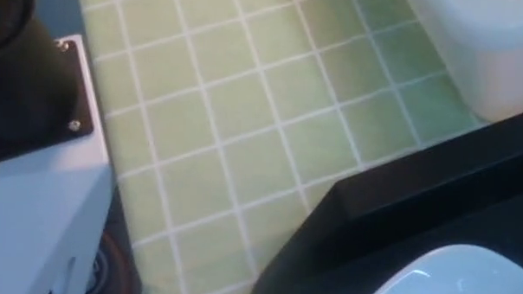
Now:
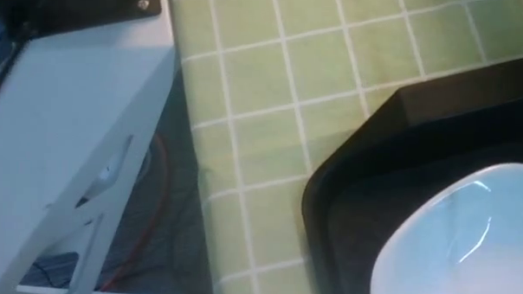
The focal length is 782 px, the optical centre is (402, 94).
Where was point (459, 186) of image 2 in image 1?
[403, 275]
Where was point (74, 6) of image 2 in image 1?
[4, 135]
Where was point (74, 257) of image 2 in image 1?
out of view
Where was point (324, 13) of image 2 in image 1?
[257, 114]
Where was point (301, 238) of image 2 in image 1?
out of view
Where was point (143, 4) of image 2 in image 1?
[74, 125]
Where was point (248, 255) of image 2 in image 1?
out of view
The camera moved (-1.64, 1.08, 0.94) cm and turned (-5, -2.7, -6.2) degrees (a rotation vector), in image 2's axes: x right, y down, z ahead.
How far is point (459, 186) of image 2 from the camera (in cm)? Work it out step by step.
Match in image 1: (403, 275)
Lens distortion: small
Corrected for the turn = (403, 275) rotated by (5, 2.7, 6.2) degrees = (424, 206)
Shift in x = 424 - 459 = -35 px
Pixels from centre = 424 - 402 = 22 px
Depth = (focal length · move right - pixels from centre · move ahead) / shift = (782 · (-1.64) - 22 · 0.94) / (-35) = (-1282.48 - 20.68) / (-35) = -1303.16 / (-35) = 37.2 cm
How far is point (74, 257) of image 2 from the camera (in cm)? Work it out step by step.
Match in image 1: out of view, so can't triangulate
Estimated depth ≈ 52.2 cm
